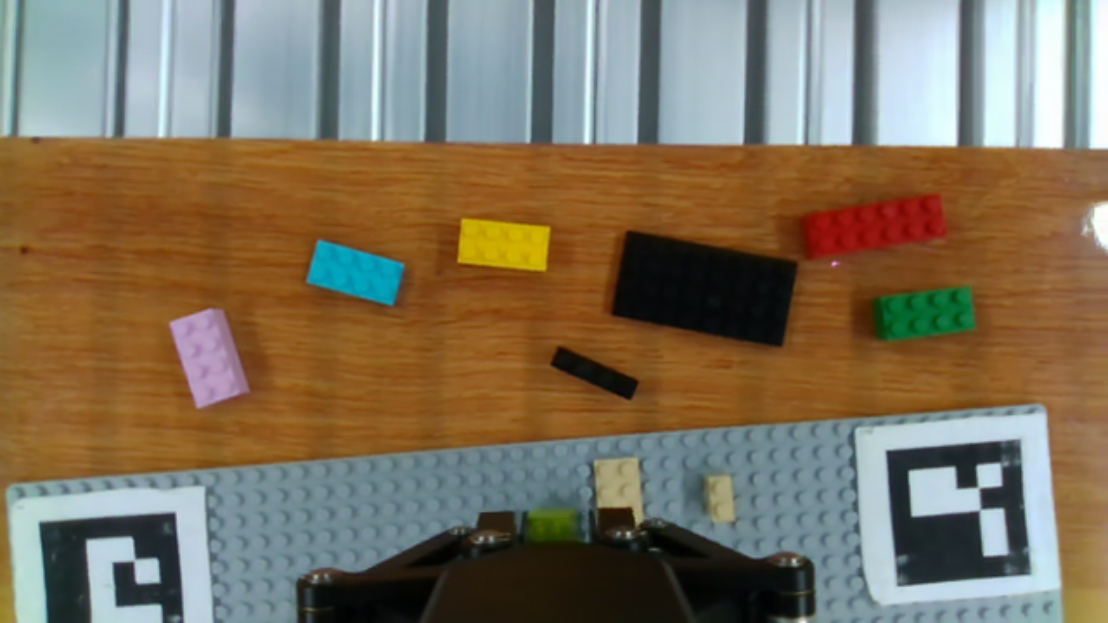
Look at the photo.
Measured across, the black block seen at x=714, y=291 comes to 3.0 centimetres.
